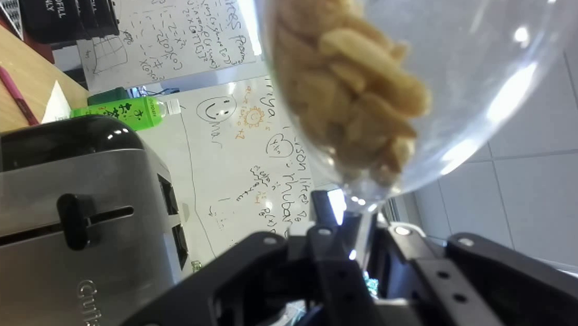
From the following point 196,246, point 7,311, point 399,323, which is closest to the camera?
point 399,323

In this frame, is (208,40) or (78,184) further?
(208,40)

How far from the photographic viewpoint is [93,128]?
26.6 centimetres

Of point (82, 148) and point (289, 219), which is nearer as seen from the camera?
point (82, 148)

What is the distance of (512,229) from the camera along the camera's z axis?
2.446 meters

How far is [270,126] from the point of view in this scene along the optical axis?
113.4 cm

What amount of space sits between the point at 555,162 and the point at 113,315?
7.927 feet

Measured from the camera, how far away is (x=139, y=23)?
1.548 metres

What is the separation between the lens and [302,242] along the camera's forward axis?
13.0cm

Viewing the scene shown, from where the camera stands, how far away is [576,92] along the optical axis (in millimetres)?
1934

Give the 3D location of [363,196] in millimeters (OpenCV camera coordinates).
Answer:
(26, 12, 133)

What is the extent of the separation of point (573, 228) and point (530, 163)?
398 millimetres

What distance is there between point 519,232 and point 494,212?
190 mm

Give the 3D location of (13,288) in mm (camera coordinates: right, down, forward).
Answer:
(-166, 75, 224)

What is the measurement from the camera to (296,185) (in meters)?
1.111

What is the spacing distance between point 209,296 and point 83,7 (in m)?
1.555

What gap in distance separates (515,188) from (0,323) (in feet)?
8.637

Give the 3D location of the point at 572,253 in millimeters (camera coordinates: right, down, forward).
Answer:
(1524, 491, 2115)

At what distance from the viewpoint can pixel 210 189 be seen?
1.061 meters

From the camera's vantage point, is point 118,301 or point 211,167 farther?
point 211,167

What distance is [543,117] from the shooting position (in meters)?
2.101

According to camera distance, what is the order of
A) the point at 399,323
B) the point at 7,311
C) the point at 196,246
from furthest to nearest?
1. the point at 196,246
2. the point at 7,311
3. the point at 399,323

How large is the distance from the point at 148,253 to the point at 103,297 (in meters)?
0.037
